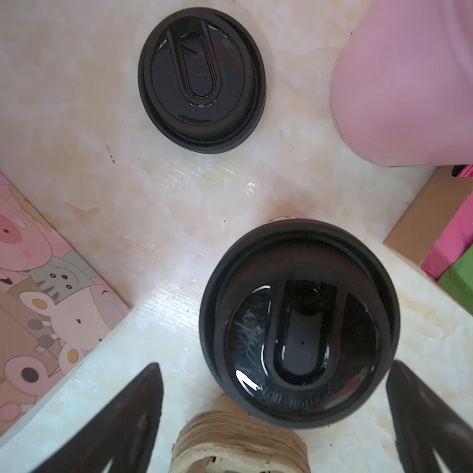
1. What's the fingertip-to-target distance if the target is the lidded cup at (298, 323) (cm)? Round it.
about 2cm
